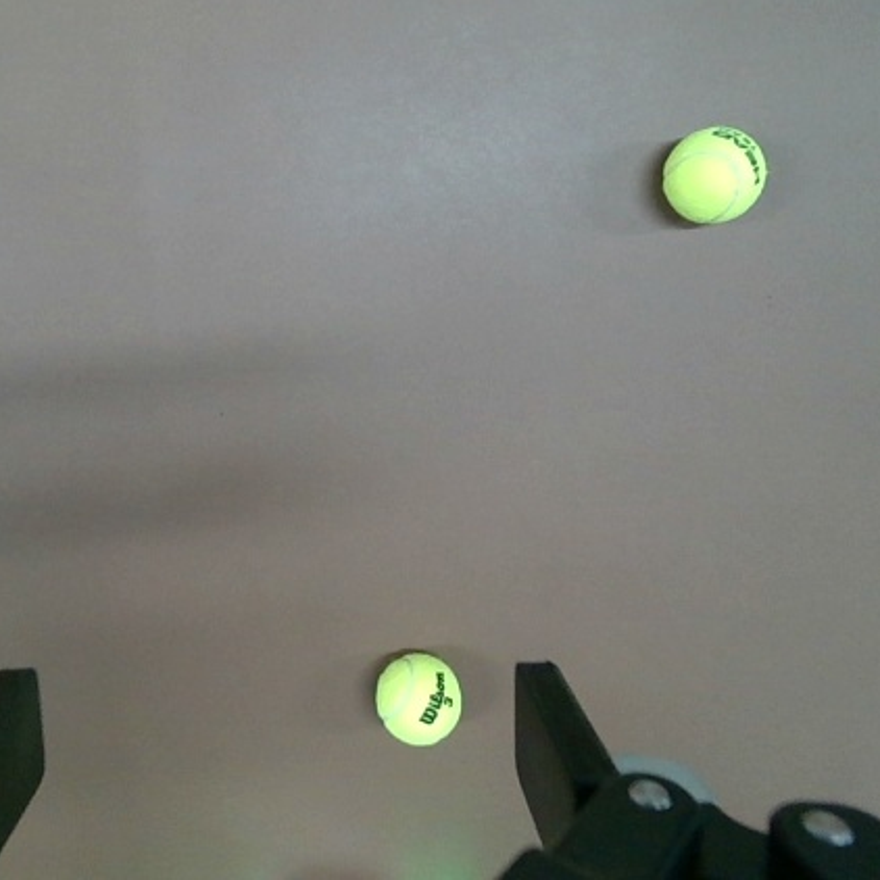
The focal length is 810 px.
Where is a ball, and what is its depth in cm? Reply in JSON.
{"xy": [714, 172], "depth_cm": 54.9}
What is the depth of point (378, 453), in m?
0.639
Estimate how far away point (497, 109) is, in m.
0.591
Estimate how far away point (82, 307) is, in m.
0.616
